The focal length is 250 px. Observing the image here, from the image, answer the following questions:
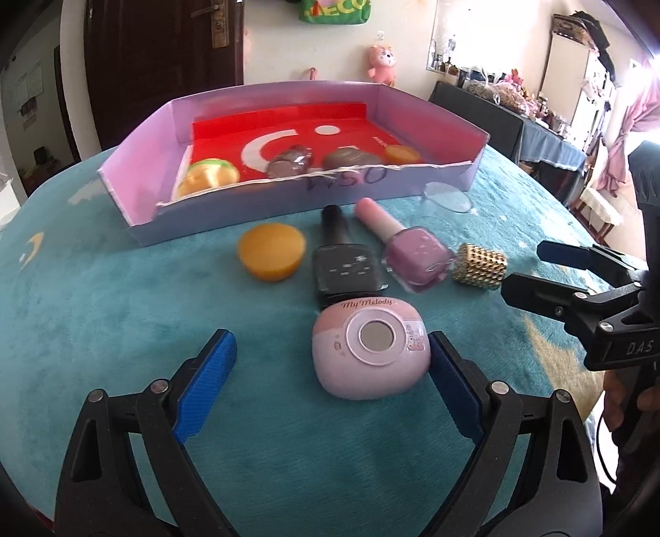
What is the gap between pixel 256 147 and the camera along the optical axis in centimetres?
26.1

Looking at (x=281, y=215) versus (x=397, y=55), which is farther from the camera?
(x=397, y=55)

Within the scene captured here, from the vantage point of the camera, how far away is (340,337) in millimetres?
98

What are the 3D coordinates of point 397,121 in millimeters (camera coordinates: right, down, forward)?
(98, -199, 309)

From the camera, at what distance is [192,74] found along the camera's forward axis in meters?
0.64

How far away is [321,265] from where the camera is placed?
0.13 metres

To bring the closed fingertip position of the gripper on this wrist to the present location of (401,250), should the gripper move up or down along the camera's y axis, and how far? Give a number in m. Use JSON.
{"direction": "up", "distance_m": 0.042}

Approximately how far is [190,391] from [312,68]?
1.31 metres

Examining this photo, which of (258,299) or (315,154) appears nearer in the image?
(258,299)

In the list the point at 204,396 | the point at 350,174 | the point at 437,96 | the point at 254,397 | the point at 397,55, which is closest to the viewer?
the point at 204,396

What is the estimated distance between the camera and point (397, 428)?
0.09 m

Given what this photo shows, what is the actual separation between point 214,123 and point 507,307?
1.186ft

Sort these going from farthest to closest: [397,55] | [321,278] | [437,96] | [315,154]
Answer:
[437,96], [397,55], [315,154], [321,278]

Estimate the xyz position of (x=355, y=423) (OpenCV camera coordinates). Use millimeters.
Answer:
(12, 67, 92)

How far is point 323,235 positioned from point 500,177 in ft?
0.95

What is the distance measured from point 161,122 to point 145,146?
0.07 metres

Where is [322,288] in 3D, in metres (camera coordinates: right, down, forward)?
(-0.002, 0.011, 0.117)

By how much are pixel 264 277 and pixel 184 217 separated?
0.223ft

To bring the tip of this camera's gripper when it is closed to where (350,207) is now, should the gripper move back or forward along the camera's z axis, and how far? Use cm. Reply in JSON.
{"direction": "forward", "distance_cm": 6.0}

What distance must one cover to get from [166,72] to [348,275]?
107.5 cm

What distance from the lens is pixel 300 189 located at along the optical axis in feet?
0.52

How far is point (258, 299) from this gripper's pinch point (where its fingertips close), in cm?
3.9

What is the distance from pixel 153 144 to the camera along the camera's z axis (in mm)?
187

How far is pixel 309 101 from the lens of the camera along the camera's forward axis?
0.994ft

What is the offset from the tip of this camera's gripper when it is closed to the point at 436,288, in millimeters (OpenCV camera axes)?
(66, -19, 13)

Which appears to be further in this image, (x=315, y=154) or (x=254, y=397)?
(x=315, y=154)

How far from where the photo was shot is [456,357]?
8.4 centimetres
